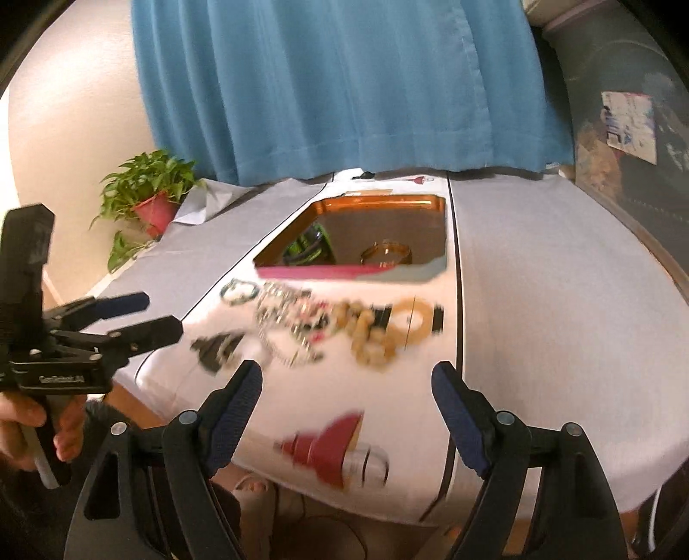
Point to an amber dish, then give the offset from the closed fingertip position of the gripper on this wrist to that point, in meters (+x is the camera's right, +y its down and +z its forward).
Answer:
[386, 254], offset (0.049, -0.081, 0.188)

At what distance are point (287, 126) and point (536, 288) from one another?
28.14 inches

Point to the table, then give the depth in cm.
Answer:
(560, 302), 19.3 cm

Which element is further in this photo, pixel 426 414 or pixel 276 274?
pixel 276 274

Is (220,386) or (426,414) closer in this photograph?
(426,414)

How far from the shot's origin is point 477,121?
0.433 metres

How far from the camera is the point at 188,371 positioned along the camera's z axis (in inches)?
8.68

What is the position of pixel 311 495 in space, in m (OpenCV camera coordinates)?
(-0.022, 0.134, 0.136)

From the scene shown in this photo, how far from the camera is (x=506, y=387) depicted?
0.495 feet

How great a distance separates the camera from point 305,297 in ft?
0.923

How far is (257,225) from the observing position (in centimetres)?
53.1

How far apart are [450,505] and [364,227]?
0.374 meters

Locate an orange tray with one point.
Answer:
(437, 205)

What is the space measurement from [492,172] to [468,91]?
0.766 feet

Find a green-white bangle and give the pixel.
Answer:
(238, 292)

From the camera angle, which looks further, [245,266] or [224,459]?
[245,266]

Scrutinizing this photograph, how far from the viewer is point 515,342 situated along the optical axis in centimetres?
17.8

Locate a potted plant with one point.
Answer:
(149,190)

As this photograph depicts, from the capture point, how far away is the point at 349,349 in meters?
0.213

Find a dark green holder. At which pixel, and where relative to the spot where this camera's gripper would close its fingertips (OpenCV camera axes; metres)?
[308,249], offset (-0.046, -0.088, 0.187)

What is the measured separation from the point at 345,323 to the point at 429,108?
0.523 metres

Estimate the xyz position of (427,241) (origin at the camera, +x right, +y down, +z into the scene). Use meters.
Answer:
(0.107, -0.065, 0.333)

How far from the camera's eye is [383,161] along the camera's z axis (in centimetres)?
58.5
